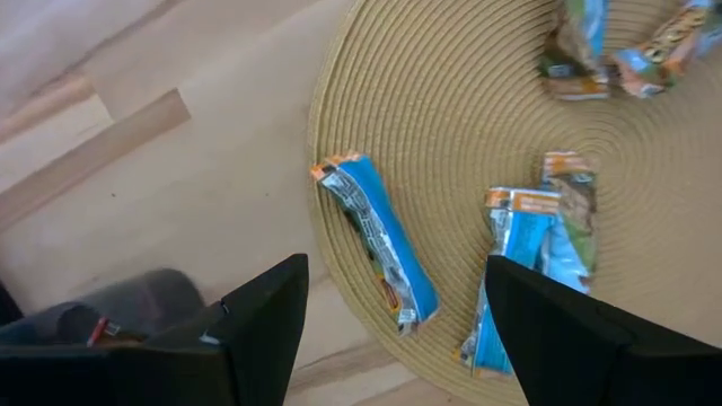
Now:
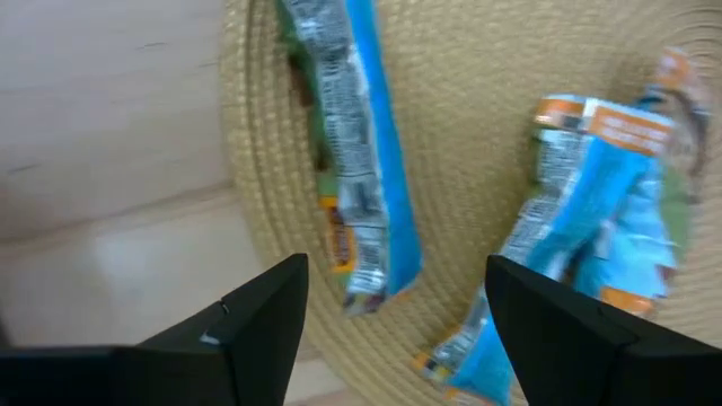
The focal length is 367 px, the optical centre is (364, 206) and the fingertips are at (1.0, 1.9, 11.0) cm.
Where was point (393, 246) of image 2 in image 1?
[415, 294]
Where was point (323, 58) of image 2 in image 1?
[359, 211]
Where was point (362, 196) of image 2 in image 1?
[393, 273]
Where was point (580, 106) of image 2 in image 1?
[508, 193]
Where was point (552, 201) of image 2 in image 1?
[499, 252]
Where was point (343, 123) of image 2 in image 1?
[375, 240]
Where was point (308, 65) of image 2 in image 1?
[353, 214]
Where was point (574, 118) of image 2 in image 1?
[506, 200]
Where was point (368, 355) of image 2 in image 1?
[425, 356]
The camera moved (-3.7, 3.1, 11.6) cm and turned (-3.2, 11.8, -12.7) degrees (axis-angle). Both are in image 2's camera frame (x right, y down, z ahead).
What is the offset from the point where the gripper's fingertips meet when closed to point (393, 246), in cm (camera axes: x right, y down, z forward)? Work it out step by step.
Same point in image 1: (415, 294)
Lens distortion: small
With the camera's turn undone = (415, 294) rotated by (3.2, -11.8, 12.7) degrees = (321, 273)
Parallax in x = 321 - 393 = -72 px
Pixels from centre = 321 - 364 = -43 px
Depth = (focal length * move right - pixels from centre * move ahead) / parallax = (367 * (-3.7) - (-43) * 11.6) / (-72) = (-1357.9 - (-498.8)) / (-72) = -859.1 / (-72) = 11.9 cm
Right of the camera = (x - centre x) * depth / focal length = (393 - 364) * 11.9 / 367 = 0.9 cm
Down from the camera = (y - centre y) * depth / focal length = (246 - 206) * 11.9 / 367 = 1.3 cm
Offset = (right, down, depth) - fingertips = (0.9, 1.3, 11.9) - (1.0, 1.9, 11.0) = (-0.1, -0.6, 0.9) cm
Between the fingers? maybe
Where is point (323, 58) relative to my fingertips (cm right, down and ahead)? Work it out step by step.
Same point in image 1: (359, 211)
Lens distortion: small
With the camera's turn undone = (359, 211) rotated by (3.2, -11.8, 12.7) degrees = (284, 181)
Parallax in y = 181 - 58 = 123 px
Pixels from centre = 181 - 206 = -25 px
Depth = (focal length * move down - pixels from centre * move ahead) / parallax = (367 * 3.1 - (-25) * 11.6) / 123 = (1137.7 - (-290)) / 123 = 1427.7 / 123 = 11.6 cm
Right of the camera = (x - centre x) * depth / focal length = (323 - 364) * 11.6 / 367 = -1.3 cm
Down from the camera = (y - centre y) * depth / focal length = (58 - 206) * 11.6 / 367 = -4.7 cm
Offset = (right, down, depth) - fingertips = (-1.3, -4.7, 11.6) - (1.0, 1.9, 11.0) = (-2.3, -6.6, 0.6) cm
Between the fingers? no
